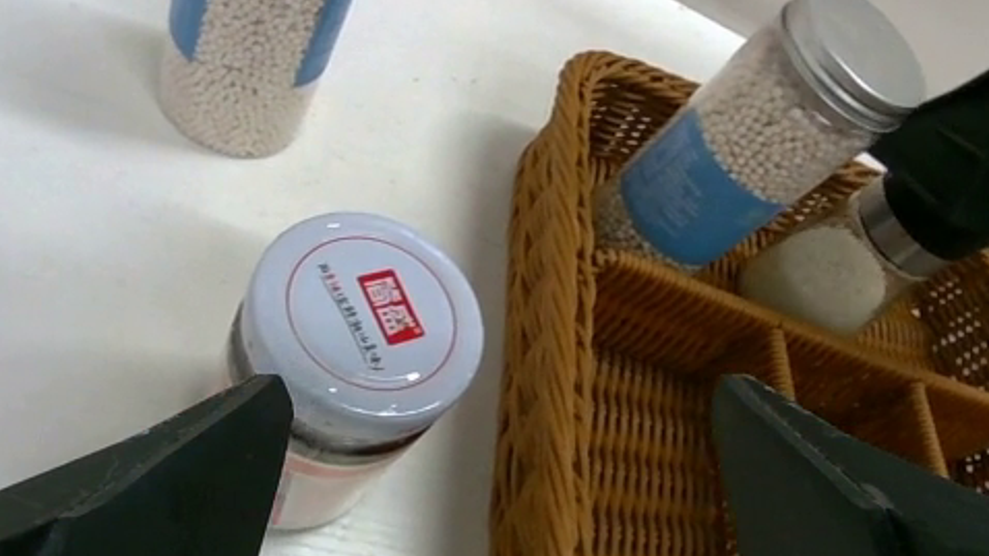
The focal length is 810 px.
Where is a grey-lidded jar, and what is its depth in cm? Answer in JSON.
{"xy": [830, 77], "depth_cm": 26.4}
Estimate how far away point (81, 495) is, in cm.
8.9
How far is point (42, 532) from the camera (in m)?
0.08
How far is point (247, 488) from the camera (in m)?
0.13
